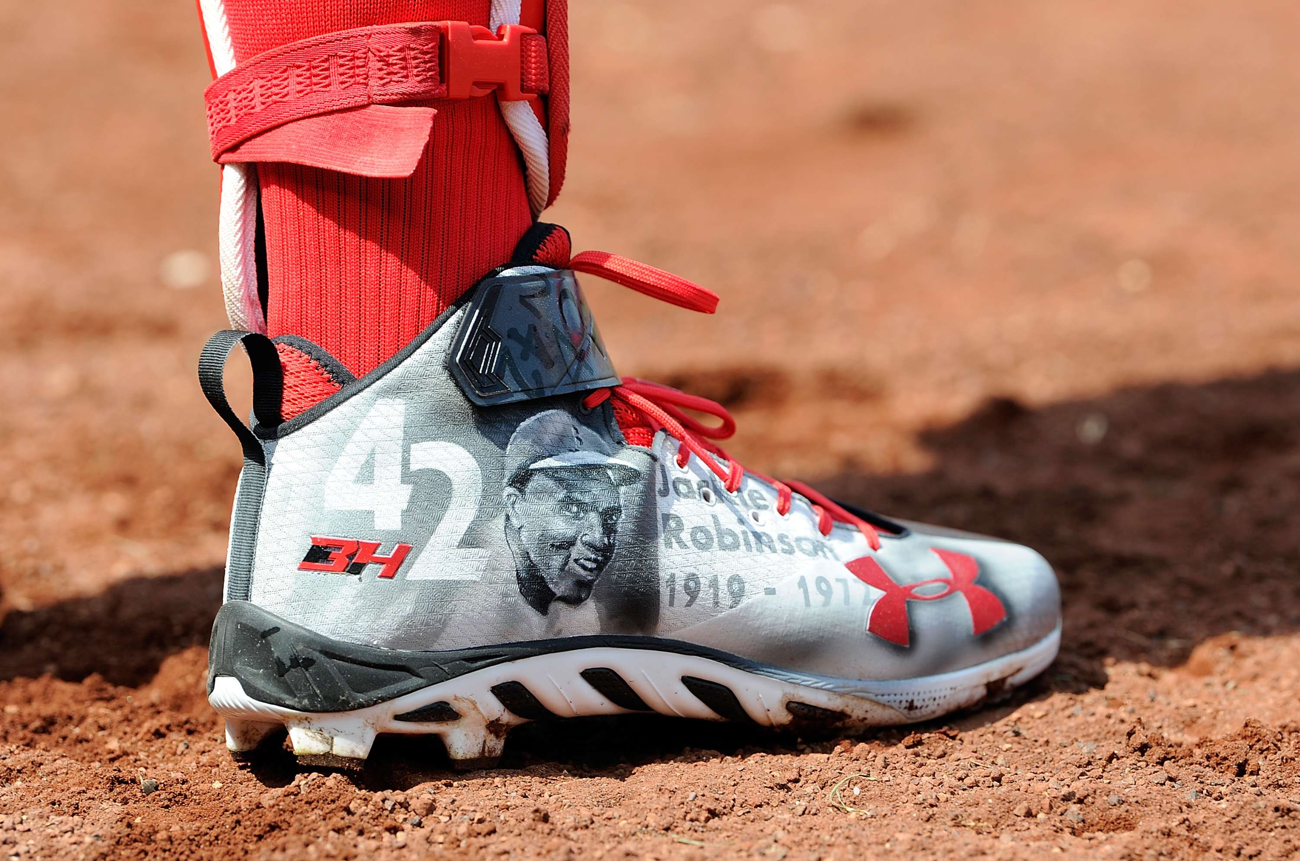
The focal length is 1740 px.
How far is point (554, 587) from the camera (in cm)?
64.4
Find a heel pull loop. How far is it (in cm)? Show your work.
Location: (260, 384)
Opposite edges: (230, 329), (264, 465)
Apparent span = √((264 - 230)² + (465 - 329)²) = 140 px
True span ≈ 5.0 cm
Distance from the camera = focal length · true span / apparent span = 1740 · 5.0 / 140 = 62.1 cm
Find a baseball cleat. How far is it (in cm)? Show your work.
Location: (571, 549)
Opposite edges: (239, 504), (1058, 621)
Apparent span = √((1058 - 239)² + (621 - 504)²) = 827 px
True span ≈ 30.8 cm
Distance from the camera = focal length · true span / apparent span = 1740 · 30.8 / 827 = 64.8 cm
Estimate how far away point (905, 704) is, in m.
0.69
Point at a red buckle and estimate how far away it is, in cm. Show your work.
Location: (494, 61)
Opposite edges: (445, 55), (547, 68)
Apparent span = √((547 - 445)² + (68 - 55)²) = 103 px
True span ≈ 3.8 cm
Distance from the camera = focal length · true span / apparent span = 1740 · 3.8 / 103 = 64.2 cm
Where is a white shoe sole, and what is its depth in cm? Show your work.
Location: (605, 690)
Opposite edges: (228, 722), (1053, 657)
Apparent span = √((1053 - 228)² + (722 - 657)²) = 828 px
True span ≈ 31.2 cm
Distance from the camera = focal length · true span / apparent span = 1740 · 31.2 / 828 = 65.6 cm
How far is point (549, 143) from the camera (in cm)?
67.9
